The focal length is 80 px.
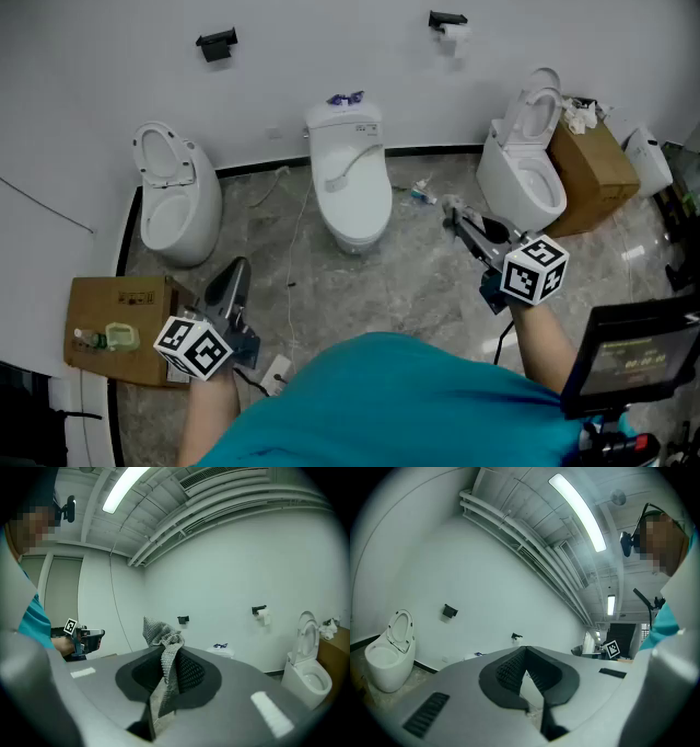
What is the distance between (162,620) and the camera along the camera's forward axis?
71.20 inches

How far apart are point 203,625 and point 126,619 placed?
157.2cm

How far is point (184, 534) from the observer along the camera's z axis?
1.23 m

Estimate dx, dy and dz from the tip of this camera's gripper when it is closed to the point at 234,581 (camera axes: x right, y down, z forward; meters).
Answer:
(0.836, -0.371, 0.856)

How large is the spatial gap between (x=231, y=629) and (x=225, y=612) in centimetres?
24.9

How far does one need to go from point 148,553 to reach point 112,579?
0.97m

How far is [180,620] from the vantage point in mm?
1409

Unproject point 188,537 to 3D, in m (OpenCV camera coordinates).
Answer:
(0.265, -1.225, 1.255)

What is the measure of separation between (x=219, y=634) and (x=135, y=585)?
2086 mm

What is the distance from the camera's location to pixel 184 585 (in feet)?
4.76

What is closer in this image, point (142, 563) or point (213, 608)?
point (213, 608)

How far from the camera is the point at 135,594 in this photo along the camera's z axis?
76.06 inches

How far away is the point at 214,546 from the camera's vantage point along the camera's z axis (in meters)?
1.07

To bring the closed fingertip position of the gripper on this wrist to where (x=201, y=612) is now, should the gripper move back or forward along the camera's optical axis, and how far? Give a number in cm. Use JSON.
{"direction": "forward", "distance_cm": 116.9}

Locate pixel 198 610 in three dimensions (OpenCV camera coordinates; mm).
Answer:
(404, 95, 1305)

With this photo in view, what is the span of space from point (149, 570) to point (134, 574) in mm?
401

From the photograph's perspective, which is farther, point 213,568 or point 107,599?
point 107,599

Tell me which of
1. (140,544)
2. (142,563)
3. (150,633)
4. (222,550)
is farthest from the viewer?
(142,563)

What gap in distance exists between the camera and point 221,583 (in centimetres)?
107.1

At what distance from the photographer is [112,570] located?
5.036 feet

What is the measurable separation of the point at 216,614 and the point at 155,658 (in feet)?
4.09

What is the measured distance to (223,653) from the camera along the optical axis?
31.74 inches

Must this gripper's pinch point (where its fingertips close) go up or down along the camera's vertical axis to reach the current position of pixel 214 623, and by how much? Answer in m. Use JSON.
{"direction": "down", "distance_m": 0.224}

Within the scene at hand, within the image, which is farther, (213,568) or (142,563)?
(142,563)

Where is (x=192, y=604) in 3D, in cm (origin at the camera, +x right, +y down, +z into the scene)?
(31.7, -1.2, 136.4)

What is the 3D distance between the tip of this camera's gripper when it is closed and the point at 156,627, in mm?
28

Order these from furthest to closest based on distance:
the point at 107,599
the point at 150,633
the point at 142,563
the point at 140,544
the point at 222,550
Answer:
the point at 142,563 > the point at 140,544 > the point at 107,599 > the point at 222,550 > the point at 150,633
